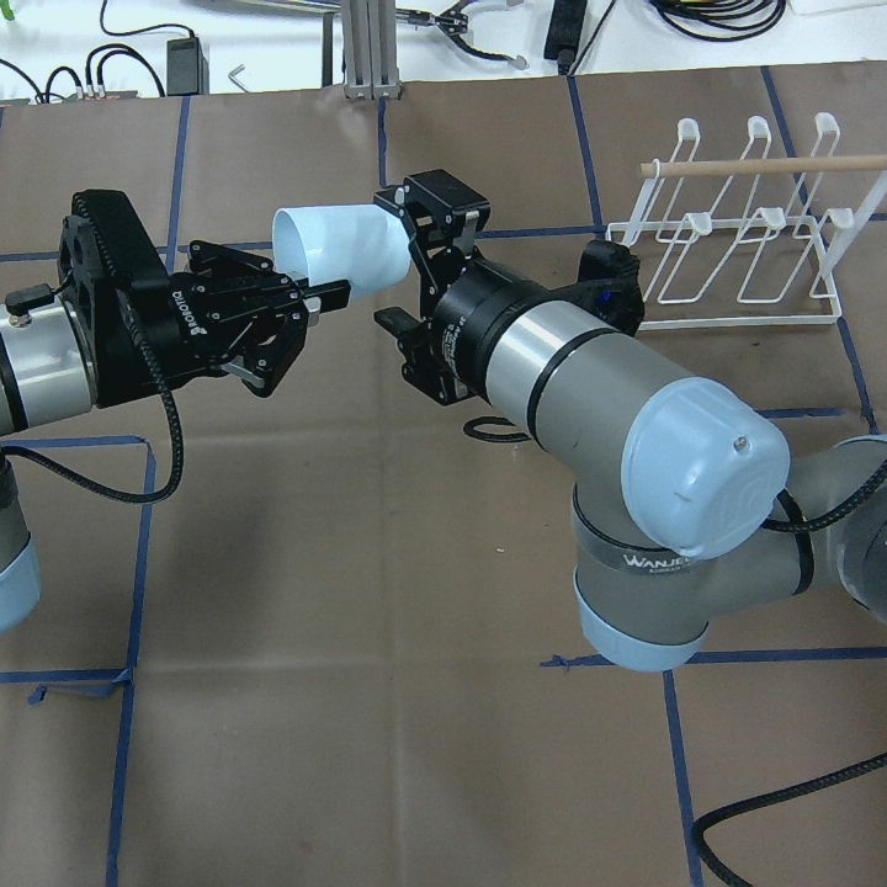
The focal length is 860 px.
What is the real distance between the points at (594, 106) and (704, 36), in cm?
29.2
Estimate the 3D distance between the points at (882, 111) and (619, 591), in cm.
87.3
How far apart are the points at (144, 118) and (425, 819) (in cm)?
87.7
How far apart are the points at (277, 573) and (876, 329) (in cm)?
67.1
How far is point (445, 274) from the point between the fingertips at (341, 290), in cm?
9.0
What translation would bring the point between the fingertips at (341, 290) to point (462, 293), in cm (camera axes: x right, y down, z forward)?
7.4, 1.9, -9.4
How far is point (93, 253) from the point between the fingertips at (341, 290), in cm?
19.1
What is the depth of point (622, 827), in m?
0.722
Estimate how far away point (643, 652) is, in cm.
49.2
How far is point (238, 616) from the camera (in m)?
0.812
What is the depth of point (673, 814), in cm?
72.7
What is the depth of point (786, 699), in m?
0.756
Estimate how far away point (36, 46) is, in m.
1.251
